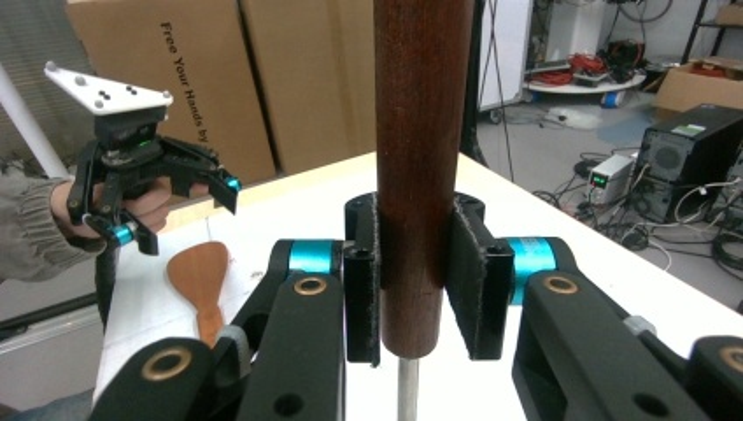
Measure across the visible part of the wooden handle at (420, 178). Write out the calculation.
True size ≈ 1.8 cm
Edge pixels: (377, 178), (454, 178)
Apparent size = 454 − 377 = 77 px
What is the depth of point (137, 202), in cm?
35.3
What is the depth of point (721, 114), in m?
1.448
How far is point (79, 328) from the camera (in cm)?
130.9
